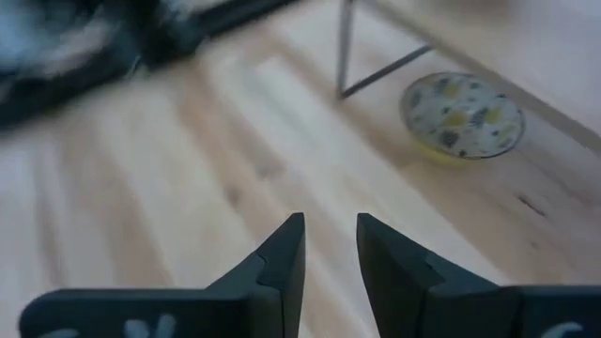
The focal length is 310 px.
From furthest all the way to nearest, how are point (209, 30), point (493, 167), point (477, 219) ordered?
1. point (209, 30)
2. point (493, 167)
3. point (477, 219)

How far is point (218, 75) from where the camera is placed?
464mm

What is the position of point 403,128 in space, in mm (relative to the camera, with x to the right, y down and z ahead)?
(127, -53, 380)

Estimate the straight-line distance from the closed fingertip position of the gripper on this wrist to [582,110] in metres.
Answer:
0.19

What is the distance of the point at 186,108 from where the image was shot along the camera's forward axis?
43.2cm

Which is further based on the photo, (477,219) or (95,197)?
(95,197)

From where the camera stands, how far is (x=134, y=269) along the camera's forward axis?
309mm

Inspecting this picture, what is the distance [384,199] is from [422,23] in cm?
17.3

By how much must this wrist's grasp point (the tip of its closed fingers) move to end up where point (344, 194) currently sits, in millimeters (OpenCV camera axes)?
(36, 9, 228)

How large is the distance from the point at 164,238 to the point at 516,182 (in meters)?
0.38

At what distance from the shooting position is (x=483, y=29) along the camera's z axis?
237mm

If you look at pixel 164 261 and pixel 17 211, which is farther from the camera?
pixel 17 211

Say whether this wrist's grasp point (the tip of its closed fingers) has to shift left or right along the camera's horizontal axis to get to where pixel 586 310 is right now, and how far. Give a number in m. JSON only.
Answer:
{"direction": "right", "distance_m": 0.023}

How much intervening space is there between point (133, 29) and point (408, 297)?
1.772 ft

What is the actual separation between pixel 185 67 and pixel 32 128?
233 mm

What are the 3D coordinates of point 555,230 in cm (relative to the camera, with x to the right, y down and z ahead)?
(24.8, 5.9, 29.6)

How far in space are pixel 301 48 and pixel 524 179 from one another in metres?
0.35

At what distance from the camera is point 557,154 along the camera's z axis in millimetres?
341

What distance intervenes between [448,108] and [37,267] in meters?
0.49

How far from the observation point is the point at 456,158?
0.943ft

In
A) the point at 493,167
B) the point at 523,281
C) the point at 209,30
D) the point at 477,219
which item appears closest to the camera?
the point at 523,281

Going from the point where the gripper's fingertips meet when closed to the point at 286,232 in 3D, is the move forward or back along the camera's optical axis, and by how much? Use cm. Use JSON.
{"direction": "back", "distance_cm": 2.1}

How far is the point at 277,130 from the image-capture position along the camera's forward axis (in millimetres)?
395

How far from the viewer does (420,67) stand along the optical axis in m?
0.44

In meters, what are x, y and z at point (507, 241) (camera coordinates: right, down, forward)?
(0.200, 0.070, 0.294)

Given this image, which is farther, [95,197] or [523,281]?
[95,197]

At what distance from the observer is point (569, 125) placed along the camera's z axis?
0.614 ft
